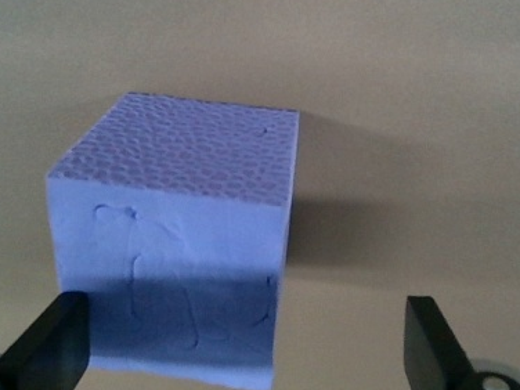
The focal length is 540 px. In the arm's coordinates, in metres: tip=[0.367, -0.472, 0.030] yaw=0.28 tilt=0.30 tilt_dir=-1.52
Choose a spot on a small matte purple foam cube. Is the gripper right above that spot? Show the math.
Small matte purple foam cube: pixel (169, 199)
Where the gripper would land: (248, 322)
Gap right in the image ≈ -0.015 m
Gap up in the image ≈ 0.054 m
Image right, in the arm's axes = (cos(yaw), sin(yaw)) = (cos(0.28), sin(0.28)) = (0.961, 0.276)
Image up, in the arm's axes = (-sin(yaw), cos(yaw)) = (-0.276, 0.961)
Move = gap right × image right + gap up × image up = -0.015 × (0.961, 0.276) + 0.054 × (-0.276, 0.961) = (-0.029, 0.048) m
Target = tip + move = (0.367, -0.472) + (-0.029, 0.048) = (0.338, -0.424) m
Distance to move = √((-0.029)² + 0.048²) = 0.056 m
Lined up (within 0.02 m)? 0.056 ≥ 0.02, so no
